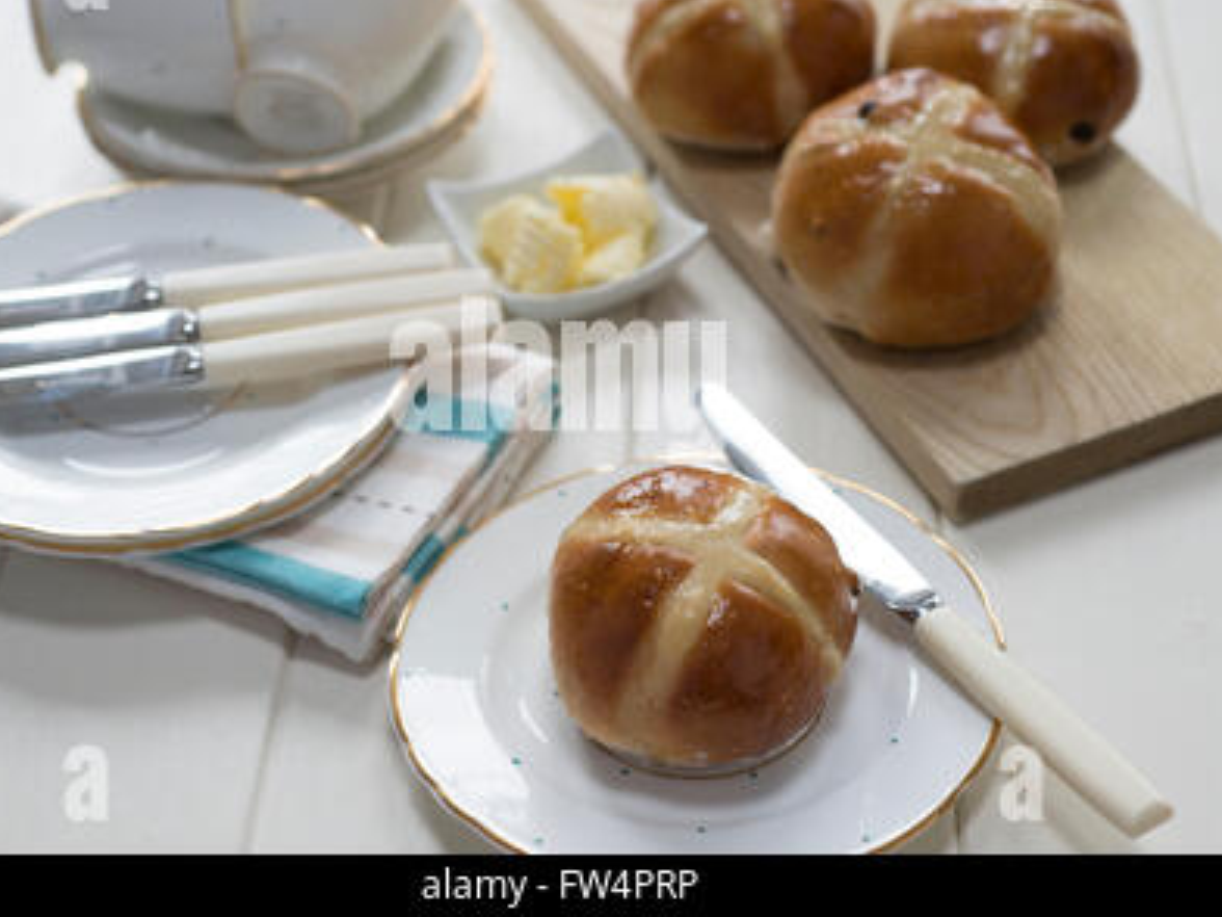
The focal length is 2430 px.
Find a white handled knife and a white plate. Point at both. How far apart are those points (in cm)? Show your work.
White handled knife: at (939, 628), depth ≈ 66.2 cm
White plate: at (628, 809), depth ≈ 64.2 cm
Gap across the image ≈ 9.7 cm
Depth gap = 66.2 - 64.2 = 2.0 cm
Straight-line distance = √(gap across the image² + depth gap²) = √(9.7² + 2.0²) = 9.9 cm
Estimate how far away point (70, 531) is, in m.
0.707
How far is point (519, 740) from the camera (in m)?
0.658
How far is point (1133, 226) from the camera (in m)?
0.838
